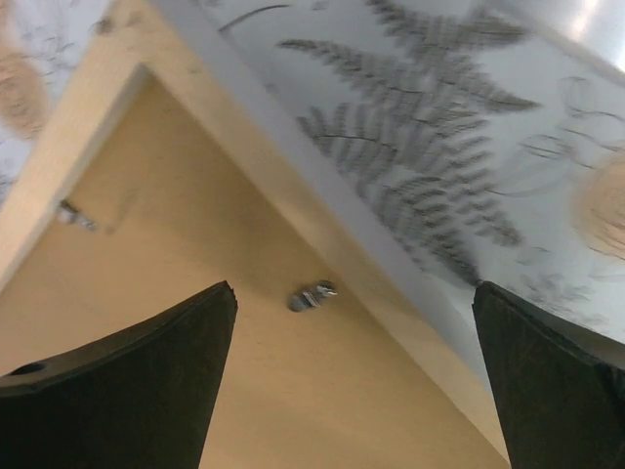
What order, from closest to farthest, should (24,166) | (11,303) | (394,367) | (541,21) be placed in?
(541,21)
(394,367)
(24,166)
(11,303)

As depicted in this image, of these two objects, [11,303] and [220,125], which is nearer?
[220,125]

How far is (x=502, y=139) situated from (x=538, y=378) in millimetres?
68

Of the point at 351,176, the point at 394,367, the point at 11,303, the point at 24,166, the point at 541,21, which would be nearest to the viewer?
the point at 541,21

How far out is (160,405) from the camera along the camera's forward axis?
0.10 meters

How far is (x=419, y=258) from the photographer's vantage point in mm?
151

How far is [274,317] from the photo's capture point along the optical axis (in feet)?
0.61

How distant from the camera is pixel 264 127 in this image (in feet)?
0.47

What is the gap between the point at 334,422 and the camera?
0.20 meters

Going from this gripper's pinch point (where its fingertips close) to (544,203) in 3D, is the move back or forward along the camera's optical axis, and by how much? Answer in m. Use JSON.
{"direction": "back", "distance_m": 0.024}

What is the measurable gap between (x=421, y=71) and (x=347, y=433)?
169 millimetres

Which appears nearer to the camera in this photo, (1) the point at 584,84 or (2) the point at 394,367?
(1) the point at 584,84

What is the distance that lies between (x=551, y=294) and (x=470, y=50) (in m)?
0.09

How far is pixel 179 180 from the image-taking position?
0.17 metres

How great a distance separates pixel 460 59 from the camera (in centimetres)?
11.5

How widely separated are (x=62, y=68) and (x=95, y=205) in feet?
0.18

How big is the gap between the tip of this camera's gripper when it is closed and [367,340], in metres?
0.03

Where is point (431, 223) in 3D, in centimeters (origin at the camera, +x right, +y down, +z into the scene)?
(4.1, -0.4, 14.3)

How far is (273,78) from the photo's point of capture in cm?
13.9

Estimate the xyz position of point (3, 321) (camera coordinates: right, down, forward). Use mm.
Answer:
(-191, 55, 280)

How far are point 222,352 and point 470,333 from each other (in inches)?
3.62

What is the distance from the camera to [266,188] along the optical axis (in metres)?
0.15

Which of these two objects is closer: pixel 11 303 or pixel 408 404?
pixel 408 404

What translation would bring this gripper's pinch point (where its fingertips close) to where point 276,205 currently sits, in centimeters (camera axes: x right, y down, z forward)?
(-2.7, -3.0, 0.3)

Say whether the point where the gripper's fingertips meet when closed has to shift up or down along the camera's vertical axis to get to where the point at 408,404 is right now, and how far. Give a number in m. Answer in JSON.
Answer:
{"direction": "down", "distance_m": 0.054}

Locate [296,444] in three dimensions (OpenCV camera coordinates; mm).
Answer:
(-8, 112, 225)

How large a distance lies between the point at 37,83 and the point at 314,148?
0.384 ft
